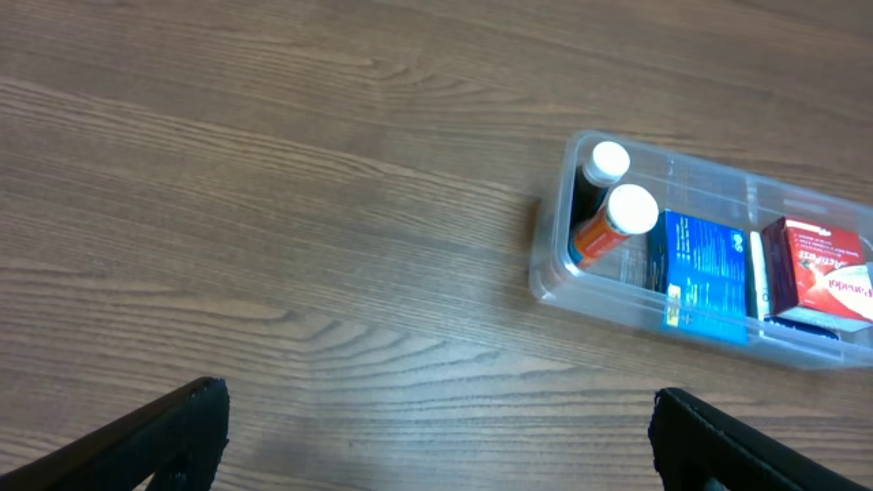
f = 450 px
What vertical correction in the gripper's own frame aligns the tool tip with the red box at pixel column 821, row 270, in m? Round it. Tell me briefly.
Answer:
Shift 0.11 meters down.
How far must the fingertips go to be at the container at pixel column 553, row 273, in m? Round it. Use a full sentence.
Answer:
The separation between the fingertips and the container at pixel column 553, row 273 measures 0.26 meters.
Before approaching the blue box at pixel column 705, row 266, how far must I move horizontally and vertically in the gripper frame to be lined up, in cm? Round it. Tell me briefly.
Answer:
The gripper should go 25 centimeters right and 12 centimeters down.
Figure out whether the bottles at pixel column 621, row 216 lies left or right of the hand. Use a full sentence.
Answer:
Aligning the TCP with the bottles at pixel column 621, row 216 requires a shift to the right.
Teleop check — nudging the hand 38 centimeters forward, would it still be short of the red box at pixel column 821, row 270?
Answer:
No.
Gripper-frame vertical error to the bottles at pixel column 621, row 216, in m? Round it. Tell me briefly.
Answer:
It's 0.04 meters down in the gripper's frame.
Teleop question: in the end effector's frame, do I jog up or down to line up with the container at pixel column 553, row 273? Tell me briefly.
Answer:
Go down.
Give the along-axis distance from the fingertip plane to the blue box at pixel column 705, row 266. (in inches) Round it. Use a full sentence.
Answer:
Counting only the direction the gripper points, the blue box at pixel column 705, row 266 is ahead of the jaw tips by 11 inches.
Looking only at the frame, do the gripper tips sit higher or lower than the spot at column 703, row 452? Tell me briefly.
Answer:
In the frame, the gripper tips appear higher than the spot at column 703, row 452.
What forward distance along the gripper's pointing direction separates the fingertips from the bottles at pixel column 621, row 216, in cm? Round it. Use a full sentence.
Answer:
Only counting the approach direction, the bottles at pixel column 621, row 216 is forward of the fingertip plane by 20 centimeters.
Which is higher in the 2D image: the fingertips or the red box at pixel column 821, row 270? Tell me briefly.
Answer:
The red box at pixel column 821, row 270 is higher in the 2D image.
